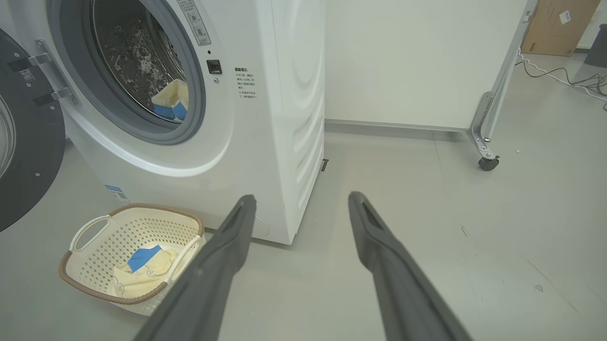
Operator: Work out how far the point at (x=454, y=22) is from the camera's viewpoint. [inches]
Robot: 29.6
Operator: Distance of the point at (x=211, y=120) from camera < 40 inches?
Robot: yes
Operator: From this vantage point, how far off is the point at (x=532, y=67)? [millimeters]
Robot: 1625
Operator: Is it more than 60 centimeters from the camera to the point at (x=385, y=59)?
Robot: yes
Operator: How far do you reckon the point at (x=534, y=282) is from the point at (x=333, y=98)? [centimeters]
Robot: 84.5
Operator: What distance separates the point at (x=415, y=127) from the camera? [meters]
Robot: 1.004
